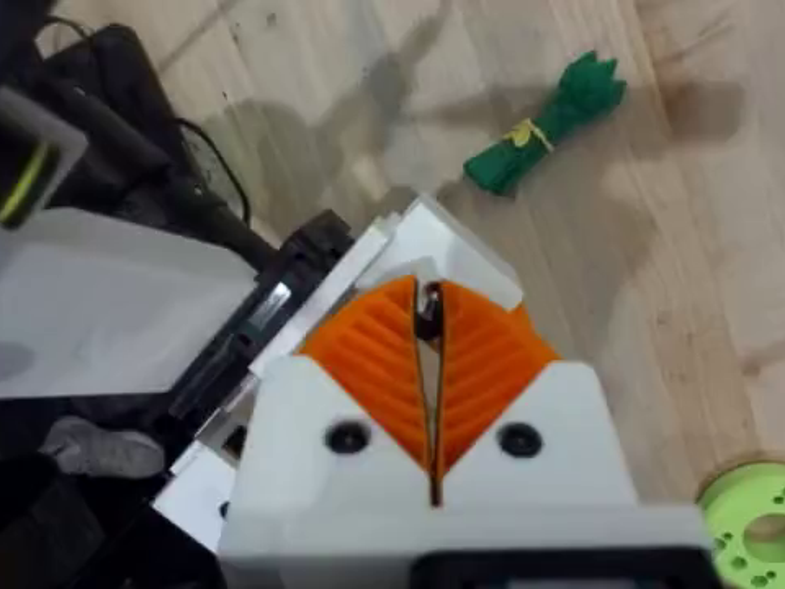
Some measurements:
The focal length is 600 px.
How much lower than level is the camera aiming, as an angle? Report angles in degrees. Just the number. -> 70
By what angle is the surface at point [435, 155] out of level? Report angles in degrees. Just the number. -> 0
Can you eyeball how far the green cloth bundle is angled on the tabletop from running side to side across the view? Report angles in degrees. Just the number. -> 44
